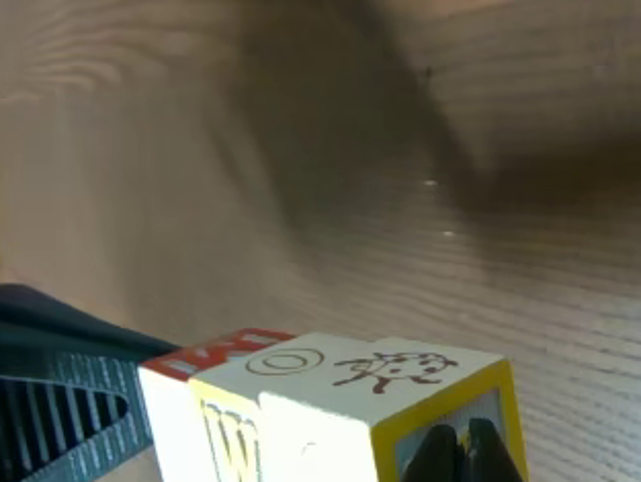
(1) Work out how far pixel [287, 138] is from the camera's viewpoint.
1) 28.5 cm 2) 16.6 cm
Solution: 1
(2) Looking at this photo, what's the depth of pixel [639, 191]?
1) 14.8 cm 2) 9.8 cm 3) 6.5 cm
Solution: 1
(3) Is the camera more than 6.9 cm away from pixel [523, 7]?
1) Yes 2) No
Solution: 1
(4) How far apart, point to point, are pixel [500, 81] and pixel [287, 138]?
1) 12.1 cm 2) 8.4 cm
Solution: 1
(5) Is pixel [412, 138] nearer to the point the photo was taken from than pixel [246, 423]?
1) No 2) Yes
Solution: 1
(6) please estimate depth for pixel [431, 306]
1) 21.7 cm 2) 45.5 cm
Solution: 1
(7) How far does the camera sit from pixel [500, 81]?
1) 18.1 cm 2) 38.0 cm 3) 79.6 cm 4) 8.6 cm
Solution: 1
